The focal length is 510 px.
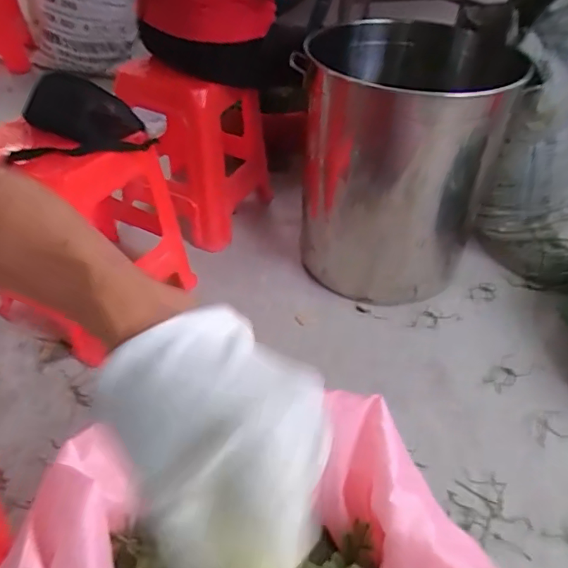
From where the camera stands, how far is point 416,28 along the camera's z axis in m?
1.250

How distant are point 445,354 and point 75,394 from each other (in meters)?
0.861

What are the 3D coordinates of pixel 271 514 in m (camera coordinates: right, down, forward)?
(-0.004, 0.074, 0.164)

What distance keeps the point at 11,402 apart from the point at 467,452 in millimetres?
974

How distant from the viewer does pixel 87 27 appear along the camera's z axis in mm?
2347

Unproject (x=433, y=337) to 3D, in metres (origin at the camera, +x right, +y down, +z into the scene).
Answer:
(0.373, 0.134, 1.275)

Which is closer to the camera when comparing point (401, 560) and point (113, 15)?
point (401, 560)

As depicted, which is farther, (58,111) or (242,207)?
(242,207)

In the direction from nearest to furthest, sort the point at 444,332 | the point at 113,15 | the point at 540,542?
the point at 540,542
the point at 444,332
the point at 113,15

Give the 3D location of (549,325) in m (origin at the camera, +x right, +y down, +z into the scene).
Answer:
(0.680, 0.107, 1.310)

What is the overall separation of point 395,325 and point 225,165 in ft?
2.508

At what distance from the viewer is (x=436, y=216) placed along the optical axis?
4.373 feet

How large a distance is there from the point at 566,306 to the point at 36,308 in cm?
132.4

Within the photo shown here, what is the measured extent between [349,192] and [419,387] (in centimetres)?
66.7

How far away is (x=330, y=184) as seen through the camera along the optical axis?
1.565m

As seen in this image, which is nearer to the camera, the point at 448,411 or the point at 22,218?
the point at 22,218

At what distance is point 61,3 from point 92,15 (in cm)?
15.7

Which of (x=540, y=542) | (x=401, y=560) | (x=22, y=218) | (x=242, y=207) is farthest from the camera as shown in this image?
(x=242, y=207)

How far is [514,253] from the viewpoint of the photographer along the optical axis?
4.675 feet

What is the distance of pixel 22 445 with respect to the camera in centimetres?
103.6

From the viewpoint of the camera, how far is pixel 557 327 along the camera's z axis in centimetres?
130.2

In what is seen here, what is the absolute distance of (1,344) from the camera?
1.231m

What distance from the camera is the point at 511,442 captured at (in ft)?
3.514
